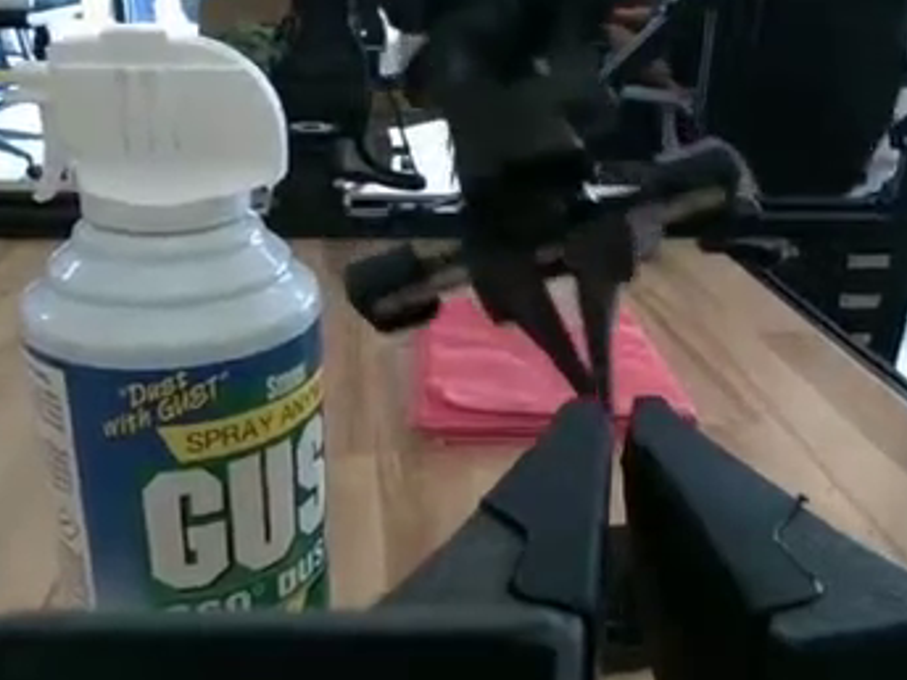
(1) Project the fingertip-to-microfiber cloth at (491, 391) vector onto the approach axis: how long is it? Use a full sentence.
Solution: The fingertips would draw even with the microfiber cloth after a forward move of 30 centimeters.
(2) How deep is the spray can relative to the fingertips, in the gripper's pointing direction? Use a full sentence.
Solution: Ignoring sideways offset, the spray can is ahead of the fingertips along the approach axis by 8 centimeters.
(3) Lateral offset direction of the spray can relative to the TCP: left or right? Use a full sentence.
Solution: Measured against the claw, the spray can lies left.
(4) Relative to the hand, does the microfiber cloth fall on the left or right? Use a full sentence.
Solution: To line up with the microfiber cloth, the gripper must shift left.
